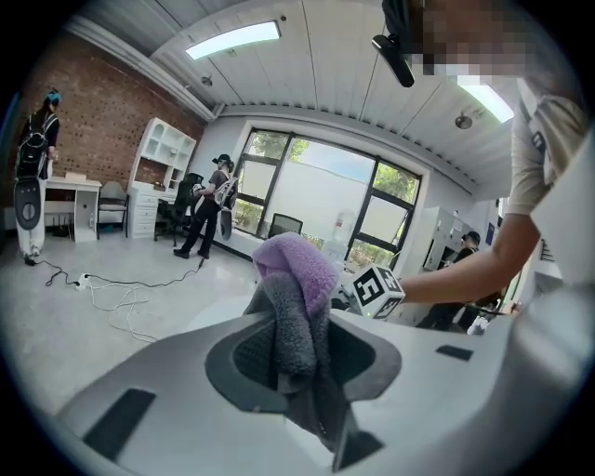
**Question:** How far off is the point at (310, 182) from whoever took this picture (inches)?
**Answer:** 100.6 in.

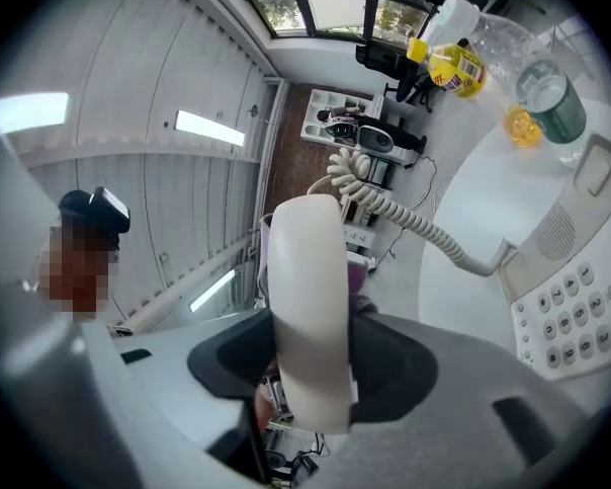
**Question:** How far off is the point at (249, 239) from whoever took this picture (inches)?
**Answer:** 157.9 in.

